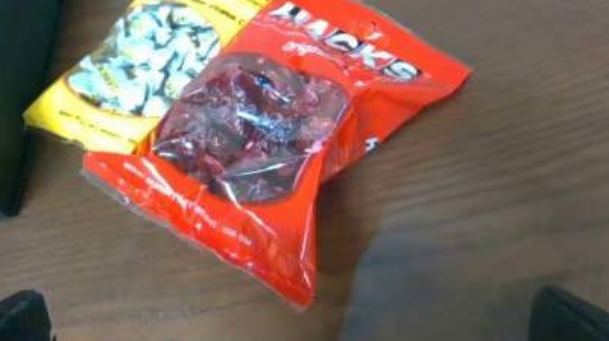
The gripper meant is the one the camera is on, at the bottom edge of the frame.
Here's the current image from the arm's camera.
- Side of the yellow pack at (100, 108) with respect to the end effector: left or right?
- Left
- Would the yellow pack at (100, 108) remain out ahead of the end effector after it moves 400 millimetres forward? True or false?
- False
